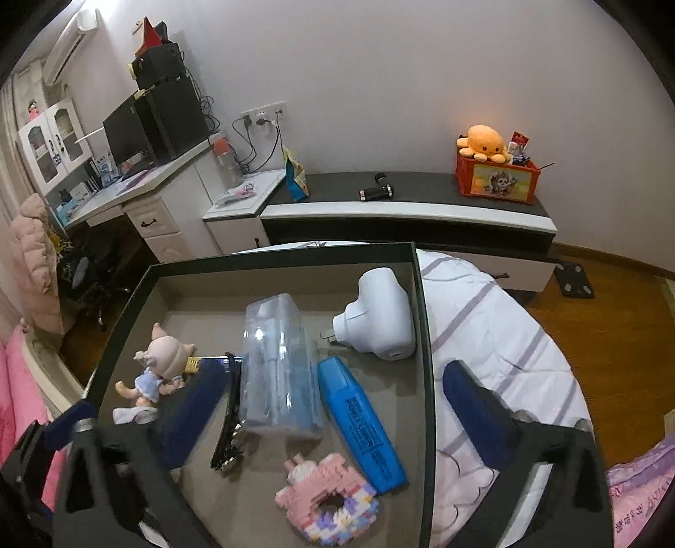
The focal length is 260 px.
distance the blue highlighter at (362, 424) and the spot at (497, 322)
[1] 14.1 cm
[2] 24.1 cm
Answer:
1
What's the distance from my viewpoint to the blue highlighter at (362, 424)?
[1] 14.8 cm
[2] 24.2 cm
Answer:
1
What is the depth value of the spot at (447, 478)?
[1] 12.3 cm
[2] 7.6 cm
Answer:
1
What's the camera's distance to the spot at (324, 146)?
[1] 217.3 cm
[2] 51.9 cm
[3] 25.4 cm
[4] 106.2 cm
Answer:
4
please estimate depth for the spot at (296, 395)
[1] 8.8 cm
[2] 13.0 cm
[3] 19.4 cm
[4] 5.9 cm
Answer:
2
